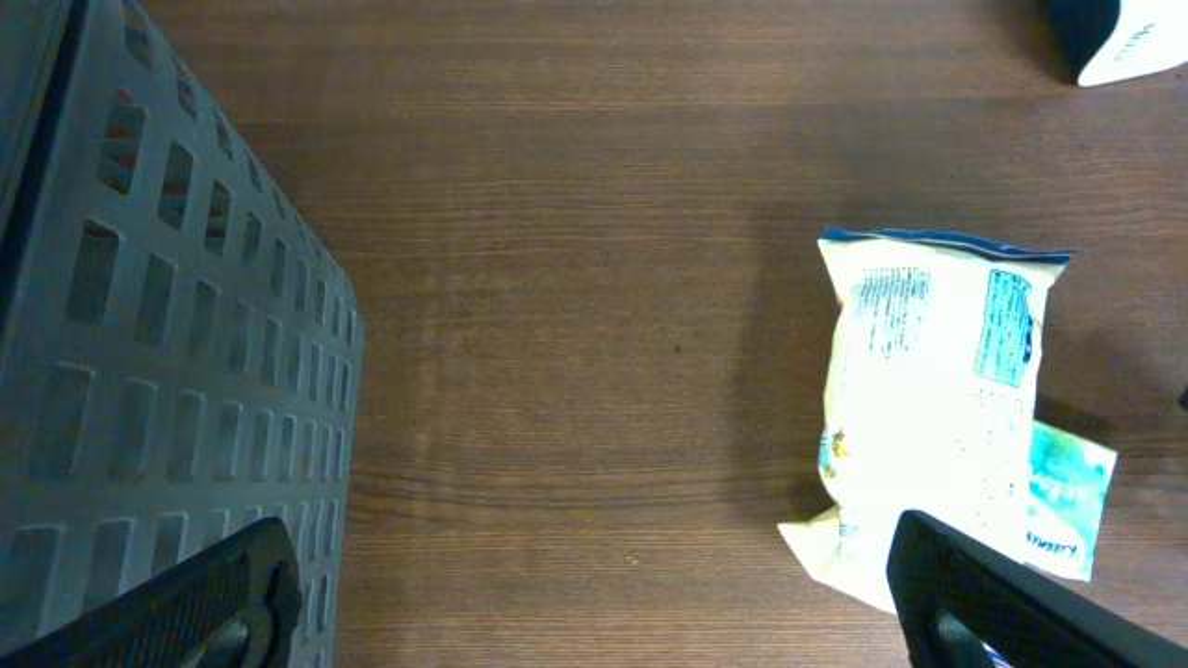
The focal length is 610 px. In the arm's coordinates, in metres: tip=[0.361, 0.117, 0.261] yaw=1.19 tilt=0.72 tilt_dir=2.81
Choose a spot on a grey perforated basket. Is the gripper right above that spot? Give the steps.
Grey perforated basket: pixel (182, 331)
Going straight down, the gripper lands at: (616, 513)
Error right in the image: about -0.130 m
Error up in the image: about 0.056 m
Image right, in the arm's axes = (cos(yaw), sin(yaw)) = (cos(1.19), sin(1.19)) = (0.372, 0.928)
Image up, in the arm's axes = (-sin(yaw), cos(yaw)) = (-0.928, 0.372)
Move = error right * image right + error up * image up = -0.130 * (0.372, 0.928) + 0.056 * (-0.928, 0.372) = (-0.100, -0.100) m
Goal = tip + move = (0.361, 0.117) + (-0.100, -0.100) = (0.261, 0.017) m
Length of the move = sqrt((-0.100)^2 + (-0.100)^2) = 0.141 m
Lined up (within 0.02 m)? 0.141 >= 0.02, so no
